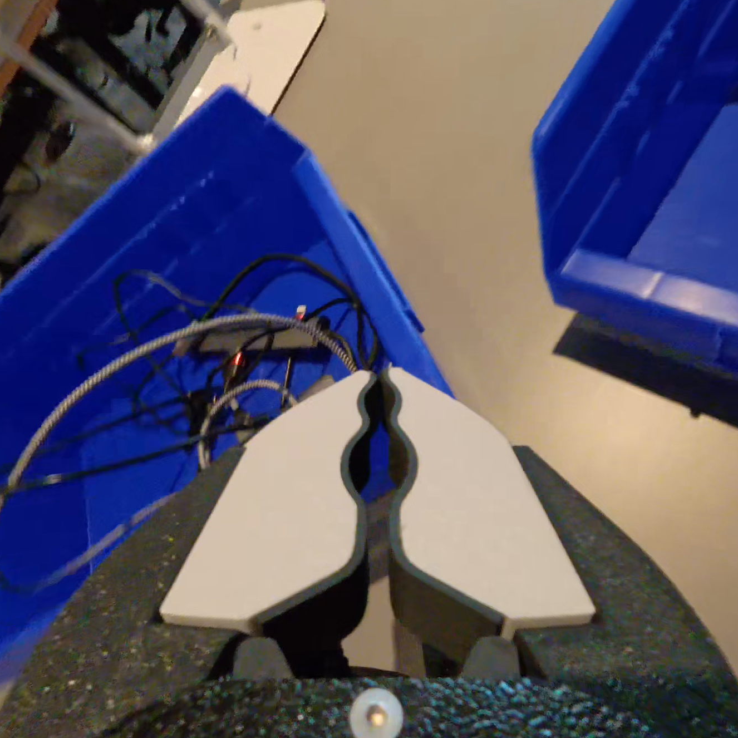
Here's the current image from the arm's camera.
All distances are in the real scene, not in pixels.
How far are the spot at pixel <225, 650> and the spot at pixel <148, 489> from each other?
about 28.1 centimetres
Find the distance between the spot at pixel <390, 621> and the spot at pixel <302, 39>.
about 47.0 centimetres
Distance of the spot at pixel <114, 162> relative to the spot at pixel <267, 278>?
about 263.0 centimetres
